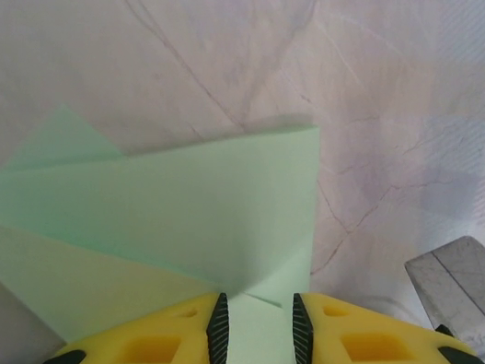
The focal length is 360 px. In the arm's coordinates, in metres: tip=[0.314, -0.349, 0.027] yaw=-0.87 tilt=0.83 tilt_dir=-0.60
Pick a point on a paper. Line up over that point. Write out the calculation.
Paper: at (197, 220)
Where the gripper would land: (233, 296)
Offset right in the image ≈ -0.011 m
Offset up in the image ≈ 0.025 m
Image right, in the arm's axes = (cos(yaw), sin(yaw)) = (cos(-0.87), sin(-0.87)) = (0.645, -0.764)
Image up, in the arm's axes = (-sin(yaw), cos(yaw)) = (0.764, 0.645)
Move = offset right * image right + offset up * image up = -0.011 * (0.645, -0.764) + 0.025 * (0.764, 0.645) = (0.012, 0.025) m
Target = tip + move = (0.314, -0.349) + (0.012, 0.025) = (0.326, -0.324) m
Length of the move = sqrt(0.012^2 + 0.025^2) = 0.028 m
Lined up to begin with (within 0.02 m)? 0.028 >= 0.02, so no
